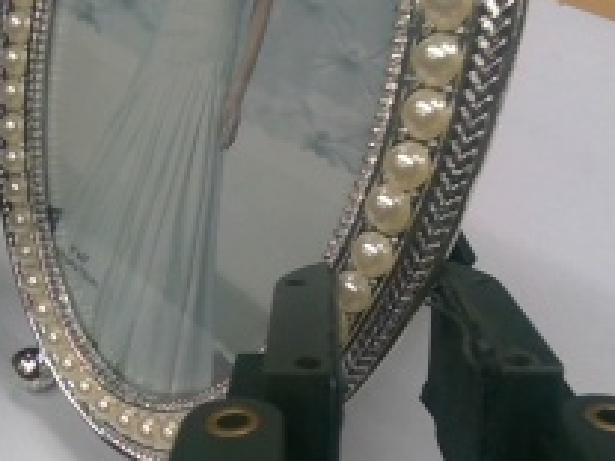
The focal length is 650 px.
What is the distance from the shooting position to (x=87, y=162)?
157 millimetres

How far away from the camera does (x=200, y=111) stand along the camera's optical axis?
133mm

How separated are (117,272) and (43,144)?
3.9 cm

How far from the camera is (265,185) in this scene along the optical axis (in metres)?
0.12

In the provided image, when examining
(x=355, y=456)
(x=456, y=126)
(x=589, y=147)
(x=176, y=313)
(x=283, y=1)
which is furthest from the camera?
(x=589, y=147)

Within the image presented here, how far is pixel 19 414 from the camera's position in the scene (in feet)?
0.56

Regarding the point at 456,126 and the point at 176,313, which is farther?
the point at 176,313

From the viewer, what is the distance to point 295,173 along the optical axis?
119 millimetres

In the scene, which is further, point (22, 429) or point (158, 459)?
point (22, 429)

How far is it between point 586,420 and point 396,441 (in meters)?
0.11

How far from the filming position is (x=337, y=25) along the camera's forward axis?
0.11 meters

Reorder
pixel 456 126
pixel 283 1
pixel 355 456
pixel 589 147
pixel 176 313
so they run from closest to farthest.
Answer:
pixel 456 126 < pixel 283 1 < pixel 176 313 < pixel 355 456 < pixel 589 147

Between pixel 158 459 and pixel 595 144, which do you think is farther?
pixel 595 144

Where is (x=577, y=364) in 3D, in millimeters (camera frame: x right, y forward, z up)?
(83, 193, -41)

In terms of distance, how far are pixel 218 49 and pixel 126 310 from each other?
6.4 centimetres

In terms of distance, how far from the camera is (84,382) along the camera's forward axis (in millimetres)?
158

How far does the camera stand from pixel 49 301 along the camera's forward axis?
16.5 centimetres

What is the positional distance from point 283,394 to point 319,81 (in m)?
0.06

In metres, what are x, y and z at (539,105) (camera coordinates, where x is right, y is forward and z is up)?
(0.107, 0.299, 0.057)

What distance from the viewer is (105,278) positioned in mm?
155

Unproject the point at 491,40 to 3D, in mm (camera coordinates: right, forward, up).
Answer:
(26, 93, 27)

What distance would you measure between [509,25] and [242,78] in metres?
0.05

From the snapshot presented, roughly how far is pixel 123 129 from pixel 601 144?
21.5cm
